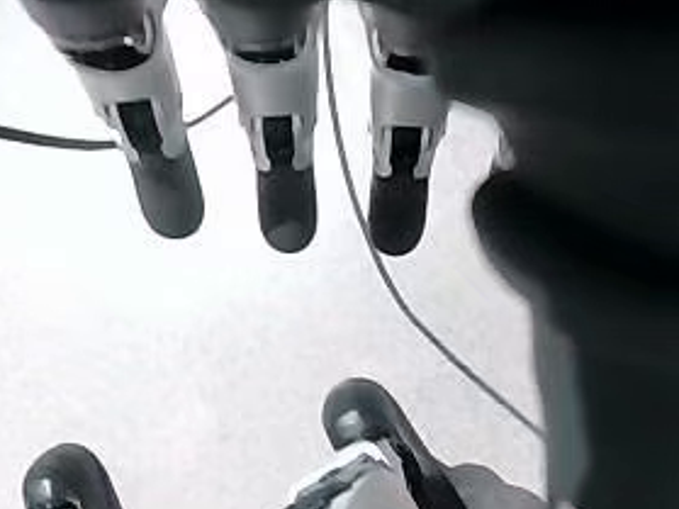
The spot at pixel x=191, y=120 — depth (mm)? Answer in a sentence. From the viewpoint of this photo, the spot at pixel x=191, y=120 is 660 mm away.
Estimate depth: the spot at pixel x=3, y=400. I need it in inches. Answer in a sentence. The depth of the spot at pixel x=3, y=400 is 25.7 in.
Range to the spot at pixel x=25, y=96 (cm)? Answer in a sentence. Along the camera's viewing axis, the spot at pixel x=25, y=96 is 67.7 cm out.
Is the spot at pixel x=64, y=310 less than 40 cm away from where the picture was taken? no
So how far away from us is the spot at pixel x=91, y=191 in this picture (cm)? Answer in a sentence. Seen from the camera, the spot at pixel x=91, y=191 lies at a depth of 66.1 cm.
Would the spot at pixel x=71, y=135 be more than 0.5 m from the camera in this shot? yes
